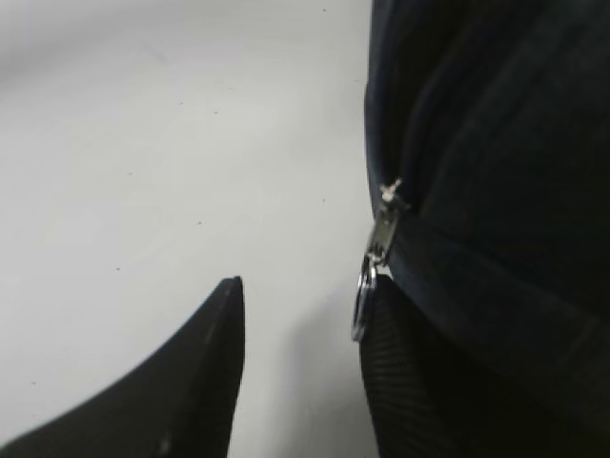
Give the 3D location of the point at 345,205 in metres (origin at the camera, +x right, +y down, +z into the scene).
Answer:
(0.017, -0.003, 0.213)

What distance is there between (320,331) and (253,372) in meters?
0.029

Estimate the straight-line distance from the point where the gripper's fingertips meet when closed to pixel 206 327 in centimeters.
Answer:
3.5

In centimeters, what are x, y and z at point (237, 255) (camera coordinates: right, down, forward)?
(-3.0, 1.9, 20.3)

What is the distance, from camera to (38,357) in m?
0.185

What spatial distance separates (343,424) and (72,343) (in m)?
0.111

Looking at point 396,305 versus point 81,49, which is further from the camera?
point 81,49

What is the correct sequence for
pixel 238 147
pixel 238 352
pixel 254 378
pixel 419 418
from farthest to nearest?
pixel 238 147 > pixel 254 378 > pixel 238 352 > pixel 419 418

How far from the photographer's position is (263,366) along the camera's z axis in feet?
0.571

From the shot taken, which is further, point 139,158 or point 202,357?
point 139,158

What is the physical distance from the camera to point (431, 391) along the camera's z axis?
0.071 metres

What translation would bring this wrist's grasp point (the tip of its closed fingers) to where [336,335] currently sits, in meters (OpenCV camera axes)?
(0.012, 0.021, 0.056)

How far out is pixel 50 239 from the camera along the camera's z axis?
21.8 cm

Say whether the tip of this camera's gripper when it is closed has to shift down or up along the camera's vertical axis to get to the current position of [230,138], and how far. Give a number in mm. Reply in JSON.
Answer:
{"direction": "up", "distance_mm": 64}

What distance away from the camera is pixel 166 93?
27.1 cm

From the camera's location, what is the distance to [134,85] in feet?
0.915

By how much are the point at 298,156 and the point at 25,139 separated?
0.154 m

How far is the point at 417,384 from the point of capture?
7.4 centimetres

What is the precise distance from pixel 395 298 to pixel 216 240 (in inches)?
4.80

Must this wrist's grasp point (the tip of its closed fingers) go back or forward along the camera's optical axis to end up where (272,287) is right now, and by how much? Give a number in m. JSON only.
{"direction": "forward", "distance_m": 0.071}

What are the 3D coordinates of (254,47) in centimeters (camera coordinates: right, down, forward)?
(-3.2, -10.2, 29.1)

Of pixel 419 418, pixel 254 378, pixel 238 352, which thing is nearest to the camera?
pixel 419 418

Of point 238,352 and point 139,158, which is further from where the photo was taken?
point 139,158

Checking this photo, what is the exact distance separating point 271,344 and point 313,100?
13.8 centimetres

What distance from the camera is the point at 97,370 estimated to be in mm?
179

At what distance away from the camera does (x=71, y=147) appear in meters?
0.253

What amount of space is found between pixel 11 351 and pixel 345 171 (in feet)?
0.524
